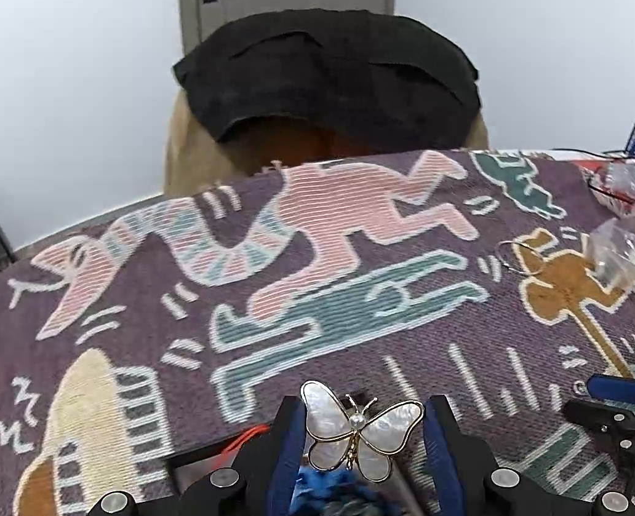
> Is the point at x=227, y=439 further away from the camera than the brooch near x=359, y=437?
yes
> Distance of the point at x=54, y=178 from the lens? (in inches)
around 52.0 in
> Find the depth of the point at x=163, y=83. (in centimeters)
around 131.1 cm
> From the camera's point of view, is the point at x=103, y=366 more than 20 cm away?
yes
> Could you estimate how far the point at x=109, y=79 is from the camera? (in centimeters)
around 119.5 cm
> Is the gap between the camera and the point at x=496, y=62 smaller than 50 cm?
no
